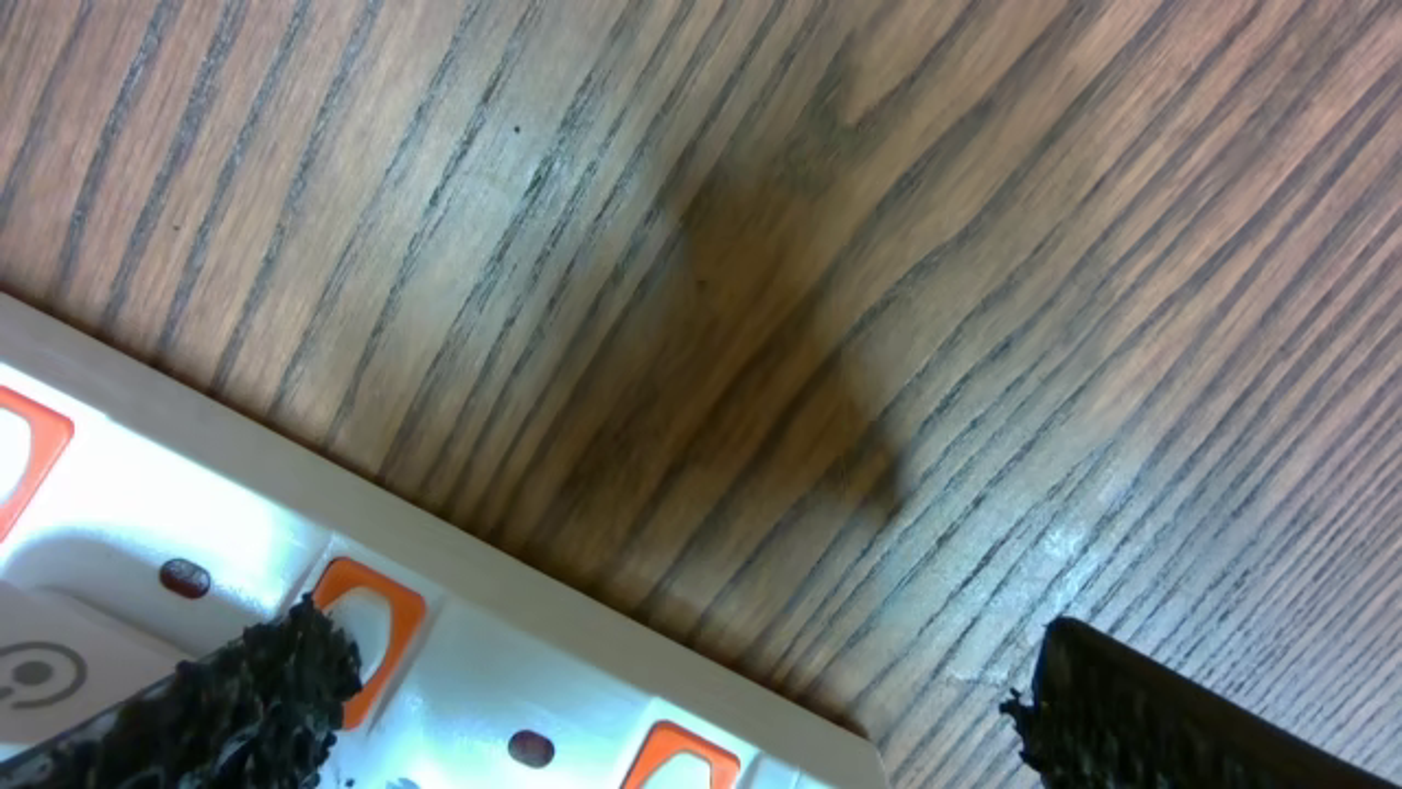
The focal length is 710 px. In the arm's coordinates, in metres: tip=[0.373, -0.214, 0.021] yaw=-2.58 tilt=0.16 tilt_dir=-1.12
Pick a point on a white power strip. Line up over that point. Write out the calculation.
White power strip: at (529, 691)
Spot straight below the gripper: (691, 549)
Error right in the image ~ -0.024 m
Error up in the image ~ -0.012 m
Image right, in the arm's axes = (cos(yaw), sin(yaw)) = (cos(-2.58), sin(-2.58)) = (-0.846, -0.533)
Image up, in the arm's axes = (-sin(yaw), cos(yaw)) = (0.533, -0.846)
Move = error right * image right + error up * image up = -0.024 * (-0.846, -0.533) + (-0.012) * (0.533, -0.846) = (0.014, 0.023) m
Target = tip + move = (0.373, -0.214) + (0.014, 0.023) = (0.387, -0.191) m
Distance to move = sqrt(0.014**2 + 0.023**2) = 0.027 m
Lined up to begin with (within 0.02 m)? 0.027 >= 0.02, so no
